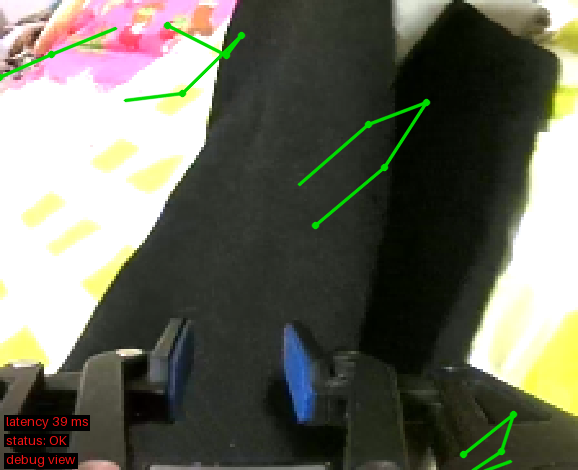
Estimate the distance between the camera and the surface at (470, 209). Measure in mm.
about 263 millimeters
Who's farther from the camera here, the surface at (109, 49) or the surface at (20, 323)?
the surface at (109, 49)
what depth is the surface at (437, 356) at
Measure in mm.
about 213 millimeters
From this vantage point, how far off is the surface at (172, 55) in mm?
about 661 millimeters
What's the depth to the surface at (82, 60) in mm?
about 759 millimeters
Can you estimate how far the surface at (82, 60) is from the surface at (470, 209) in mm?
about 742 millimeters
